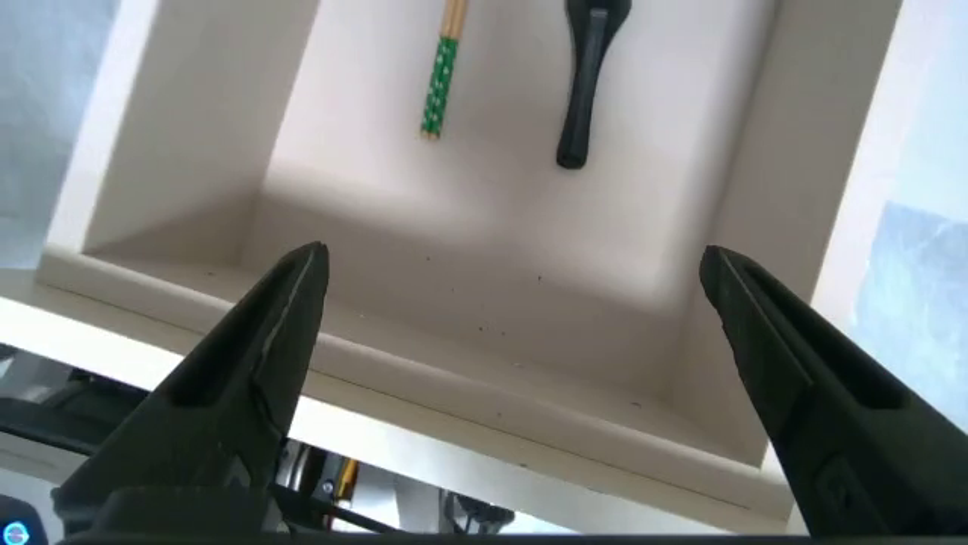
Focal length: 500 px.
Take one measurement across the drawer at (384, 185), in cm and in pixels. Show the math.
True size ≈ 35.1 cm
Edge pixels: (82, 129), (823, 268)
Size in the image = √((823 − 82)² + (268 − 129)²) = 754 px
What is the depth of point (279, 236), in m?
0.375
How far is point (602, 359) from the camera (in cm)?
36.3
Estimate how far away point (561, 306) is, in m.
0.365
